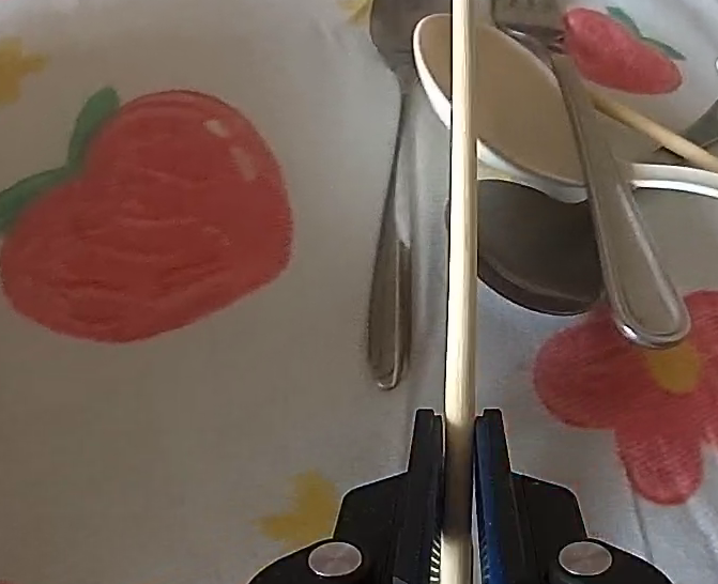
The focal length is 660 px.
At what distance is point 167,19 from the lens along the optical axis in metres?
0.197

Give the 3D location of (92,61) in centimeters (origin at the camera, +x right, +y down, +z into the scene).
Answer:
(-8.5, -6.9, 18.4)

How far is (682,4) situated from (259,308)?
221mm

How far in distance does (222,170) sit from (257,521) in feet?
0.291

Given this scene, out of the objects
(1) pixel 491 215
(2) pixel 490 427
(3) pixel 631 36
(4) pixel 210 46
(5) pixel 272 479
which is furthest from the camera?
(3) pixel 631 36

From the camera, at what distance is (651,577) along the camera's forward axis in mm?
70

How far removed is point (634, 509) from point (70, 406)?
4.89 inches

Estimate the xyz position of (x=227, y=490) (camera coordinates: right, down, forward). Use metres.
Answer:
(-0.027, 0.040, 0.127)

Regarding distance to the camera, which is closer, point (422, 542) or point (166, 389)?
point (422, 542)

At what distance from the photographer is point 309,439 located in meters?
0.134

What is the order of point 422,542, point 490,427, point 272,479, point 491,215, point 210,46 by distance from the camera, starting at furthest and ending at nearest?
1. point 210,46
2. point 491,215
3. point 272,479
4. point 490,427
5. point 422,542

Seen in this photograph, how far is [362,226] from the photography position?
0.162 metres

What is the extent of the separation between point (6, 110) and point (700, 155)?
210 millimetres

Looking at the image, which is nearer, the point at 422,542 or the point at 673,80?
the point at 422,542

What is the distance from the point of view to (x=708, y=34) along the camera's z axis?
0.228m

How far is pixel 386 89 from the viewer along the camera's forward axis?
0.617 feet

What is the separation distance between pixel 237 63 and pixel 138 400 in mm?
106

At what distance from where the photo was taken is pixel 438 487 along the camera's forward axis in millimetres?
98

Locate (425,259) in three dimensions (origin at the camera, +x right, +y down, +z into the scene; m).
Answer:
(0.016, -0.008, 0.158)

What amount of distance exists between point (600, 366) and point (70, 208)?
137 millimetres

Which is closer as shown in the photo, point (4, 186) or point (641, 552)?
point (641, 552)

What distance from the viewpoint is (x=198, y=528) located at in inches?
4.81

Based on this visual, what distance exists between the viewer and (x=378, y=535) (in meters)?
0.089
